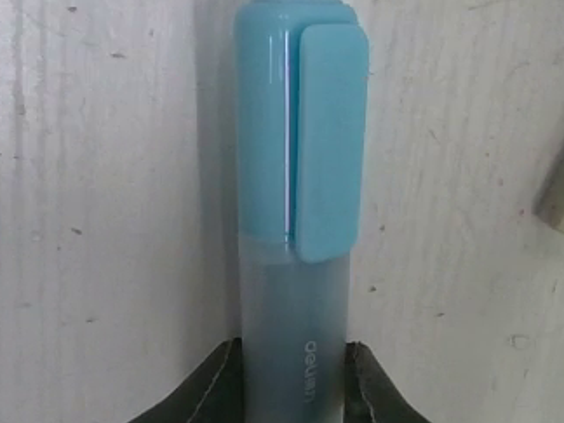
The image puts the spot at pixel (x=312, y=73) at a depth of 11.3 centimeters.
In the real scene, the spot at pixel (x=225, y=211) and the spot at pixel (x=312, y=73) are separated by 3.8 centimeters, point to point.
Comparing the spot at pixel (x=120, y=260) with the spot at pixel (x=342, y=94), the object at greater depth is the spot at pixel (x=120, y=260).
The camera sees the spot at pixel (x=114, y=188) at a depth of 13.4 centimeters.
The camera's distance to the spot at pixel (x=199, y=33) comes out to 12.8 centimeters.
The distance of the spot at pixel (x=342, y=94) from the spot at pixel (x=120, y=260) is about 5.6 centimeters.
